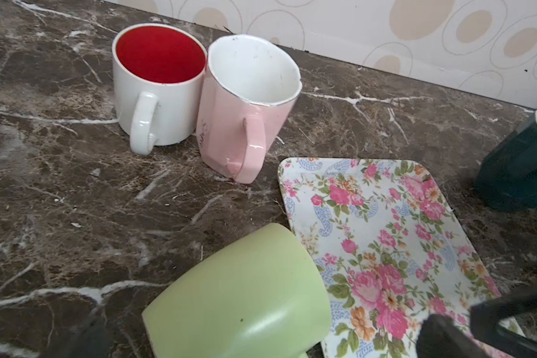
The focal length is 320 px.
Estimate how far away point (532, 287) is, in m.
0.181
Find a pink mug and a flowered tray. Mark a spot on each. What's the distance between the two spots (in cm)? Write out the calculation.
Pink mug: pixel (253, 81), depth ≈ 31.0 cm
Flowered tray: pixel (373, 222), depth ≈ 34.8 cm
Offset in the image plane ≈ 18.8 cm
Depth offset = 34.8 − 31.0 = 3.8 cm
Total distance = √(offset in the image plane² + depth offset²) = √(18.8² + 3.8²) = 19.2 cm
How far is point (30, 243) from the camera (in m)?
0.241
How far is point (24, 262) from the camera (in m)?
0.233
